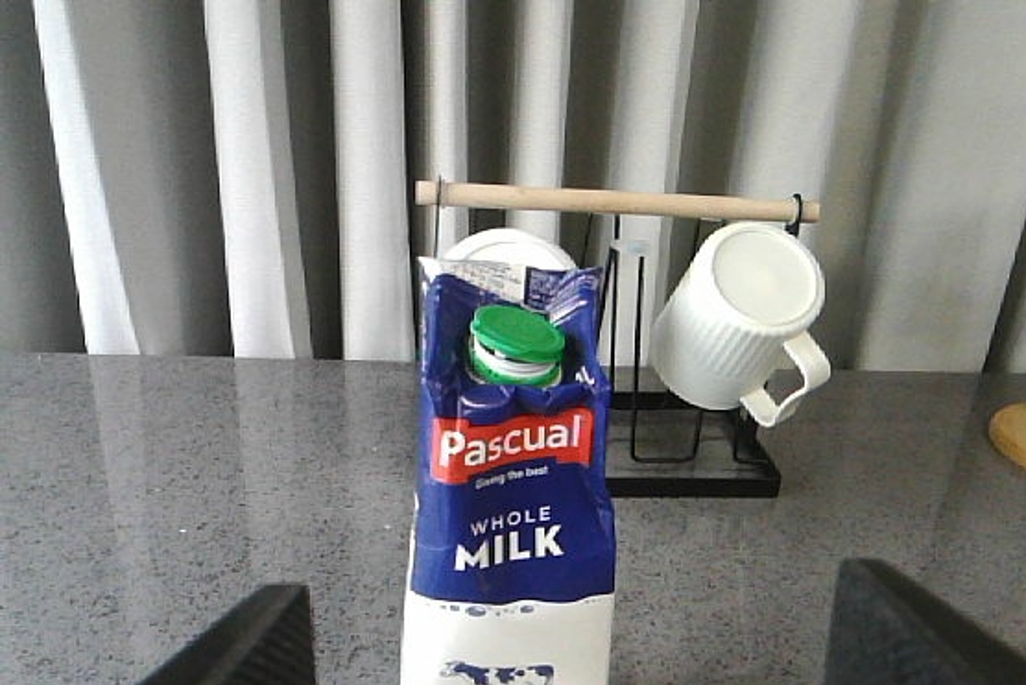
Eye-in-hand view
A gripper closing on the cup at (740, 312) needs an opening of about ten centimetres.
The depth of the cup at (740, 312) is fifty centimetres.
